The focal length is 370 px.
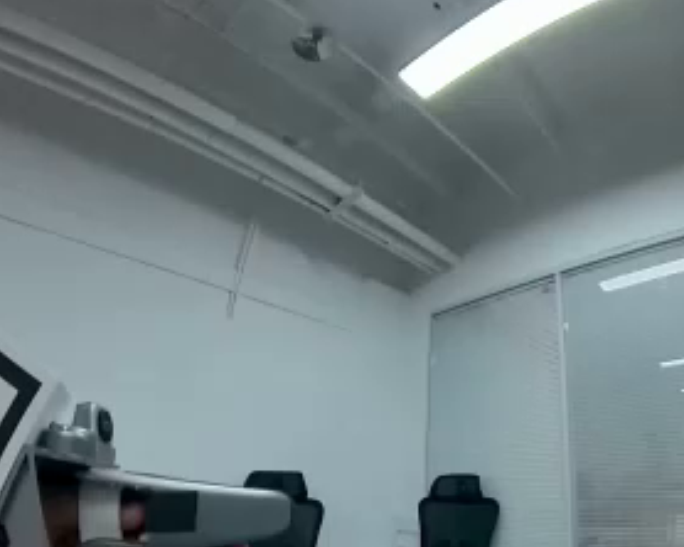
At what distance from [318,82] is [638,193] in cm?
223.4

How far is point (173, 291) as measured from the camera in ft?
7.65

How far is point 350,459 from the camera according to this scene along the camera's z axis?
234.2cm

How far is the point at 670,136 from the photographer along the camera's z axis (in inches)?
69.01

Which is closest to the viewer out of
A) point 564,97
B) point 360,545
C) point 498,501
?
point 498,501

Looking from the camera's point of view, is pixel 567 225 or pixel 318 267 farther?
pixel 318 267

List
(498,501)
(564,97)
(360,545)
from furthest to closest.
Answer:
(564,97)
(360,545)
(498,501)

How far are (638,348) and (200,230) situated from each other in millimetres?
2663

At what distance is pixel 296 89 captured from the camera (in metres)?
2.89

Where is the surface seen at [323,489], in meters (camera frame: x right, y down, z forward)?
(-0.202, 1.313, 2.191)

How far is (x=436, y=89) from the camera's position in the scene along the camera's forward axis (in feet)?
6.11

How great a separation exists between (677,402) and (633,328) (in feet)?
1.55

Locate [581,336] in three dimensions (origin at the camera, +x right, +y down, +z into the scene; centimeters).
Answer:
(129.0, 29.5, 174.3)

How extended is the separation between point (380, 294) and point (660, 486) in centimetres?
241.8

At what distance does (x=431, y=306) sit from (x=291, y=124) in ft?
5.70

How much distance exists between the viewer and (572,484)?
4.644ft

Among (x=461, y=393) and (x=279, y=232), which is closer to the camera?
(x=461, y=393)

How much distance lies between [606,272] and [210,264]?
2374 millimetres

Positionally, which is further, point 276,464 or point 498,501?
point 276,464

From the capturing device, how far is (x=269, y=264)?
8.878 ft

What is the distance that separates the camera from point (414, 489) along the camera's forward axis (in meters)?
2.35

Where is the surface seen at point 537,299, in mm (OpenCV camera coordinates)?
(1178, 115, 2104)

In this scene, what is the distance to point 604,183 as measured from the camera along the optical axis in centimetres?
203.6
